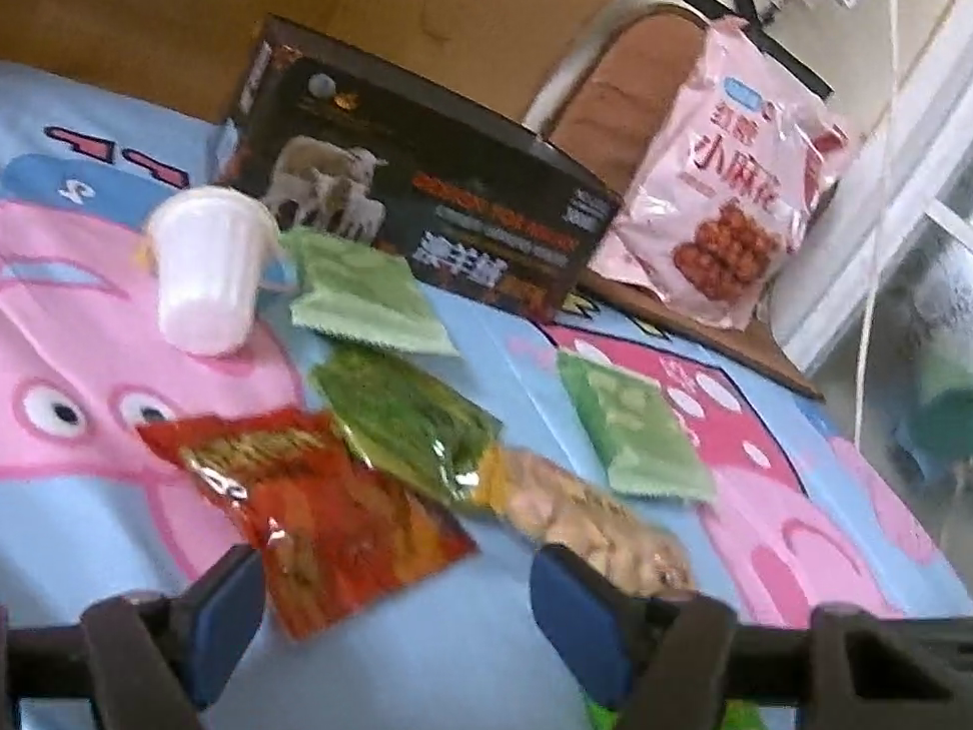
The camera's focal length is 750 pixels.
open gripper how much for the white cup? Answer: 1.4 in
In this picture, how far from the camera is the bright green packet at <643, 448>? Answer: 11.6 in
